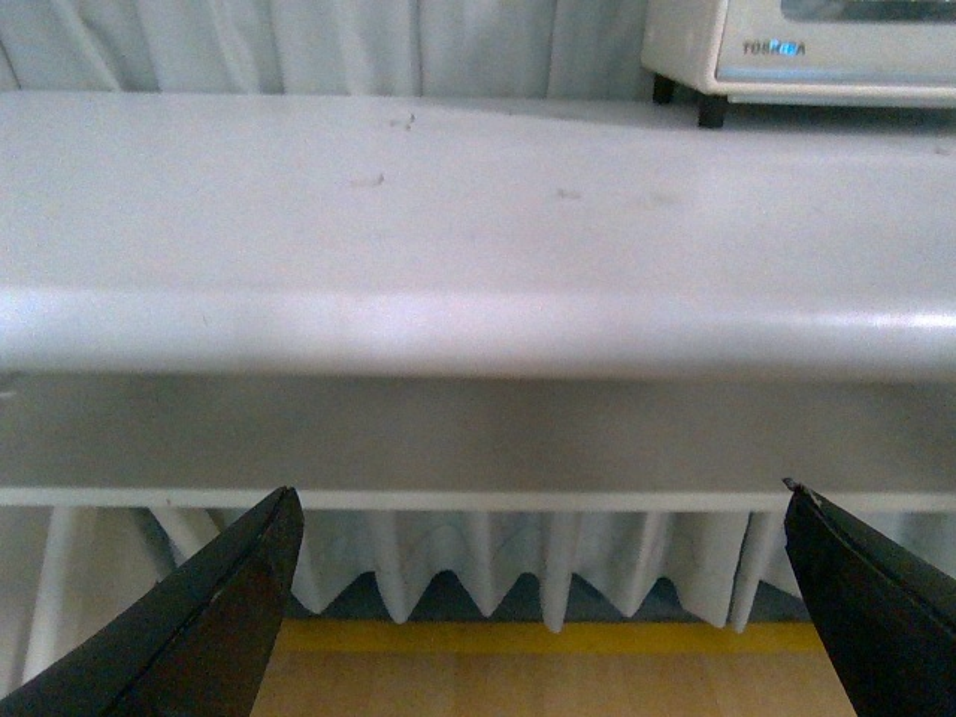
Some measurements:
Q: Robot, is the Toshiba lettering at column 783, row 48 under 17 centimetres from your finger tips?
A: no
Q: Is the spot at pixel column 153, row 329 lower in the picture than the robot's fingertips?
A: no
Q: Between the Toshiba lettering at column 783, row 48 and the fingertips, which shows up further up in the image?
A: the Toshiba lettering at column 783, row 48
